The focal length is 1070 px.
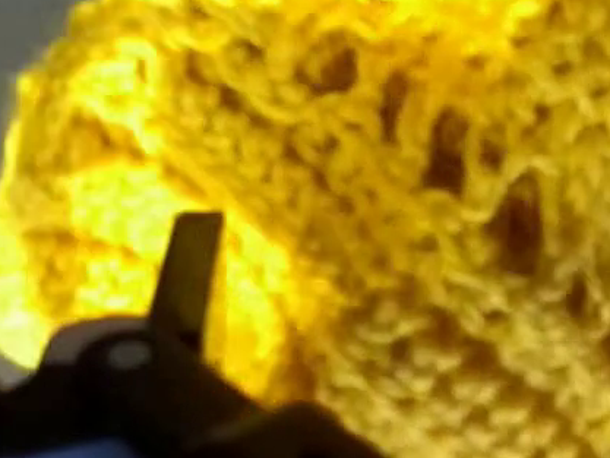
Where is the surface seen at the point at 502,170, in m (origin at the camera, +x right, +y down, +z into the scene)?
(0.030, -0.009, 0.163)

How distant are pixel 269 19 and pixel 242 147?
21mm

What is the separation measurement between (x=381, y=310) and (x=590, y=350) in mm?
36

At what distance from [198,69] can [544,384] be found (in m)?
0.074

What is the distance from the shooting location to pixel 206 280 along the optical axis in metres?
0.134

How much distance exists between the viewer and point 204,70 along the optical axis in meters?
0.171

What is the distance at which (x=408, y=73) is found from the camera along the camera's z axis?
16.7 cm

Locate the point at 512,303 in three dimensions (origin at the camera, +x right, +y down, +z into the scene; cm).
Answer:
(3.2, 1.1, 16.5)

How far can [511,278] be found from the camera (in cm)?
16.5

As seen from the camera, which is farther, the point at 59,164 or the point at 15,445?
the point at 59,164

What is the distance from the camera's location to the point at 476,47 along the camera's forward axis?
0.167m

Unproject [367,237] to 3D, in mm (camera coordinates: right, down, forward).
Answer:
(10, 1, 165)

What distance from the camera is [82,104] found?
18.0 centimetres

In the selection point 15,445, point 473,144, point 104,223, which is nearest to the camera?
point 15,445

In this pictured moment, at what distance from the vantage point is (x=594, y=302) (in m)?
0.170

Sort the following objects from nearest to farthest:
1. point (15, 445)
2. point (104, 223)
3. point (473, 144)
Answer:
point (15, 445) → point (473, 144) → point (104, 223)

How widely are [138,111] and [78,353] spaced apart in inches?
2.66

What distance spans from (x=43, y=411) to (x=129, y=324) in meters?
0.013

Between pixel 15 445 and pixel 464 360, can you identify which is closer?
pixel 15 445

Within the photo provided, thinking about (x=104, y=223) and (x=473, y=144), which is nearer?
(x=473, y=144)

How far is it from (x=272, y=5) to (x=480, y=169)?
0.043 m

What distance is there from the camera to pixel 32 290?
0.630ft

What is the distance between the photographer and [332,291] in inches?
6.50
